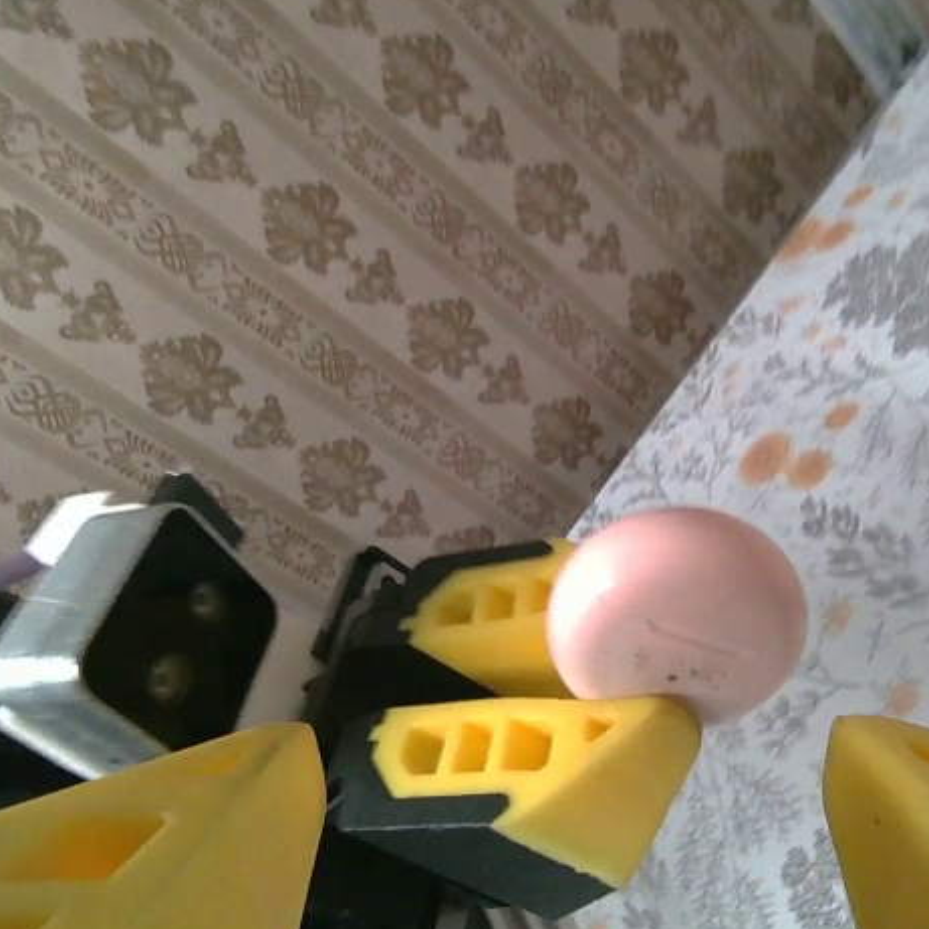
- Tell me the width of the pink disc in the real world.
- roughly 46 mm
- Need depth of the pink disc from the camera.
- Maybe 137 mm.
